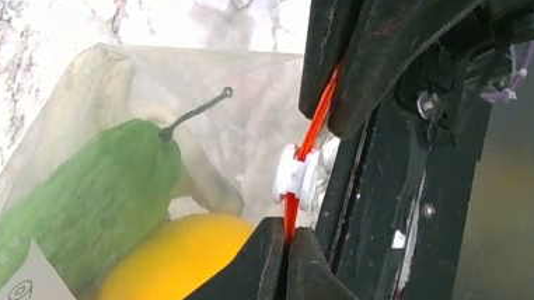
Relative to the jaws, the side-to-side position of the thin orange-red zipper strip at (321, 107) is 1.0 cm to the right.
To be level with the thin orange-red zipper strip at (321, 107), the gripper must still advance 1.7 cm.
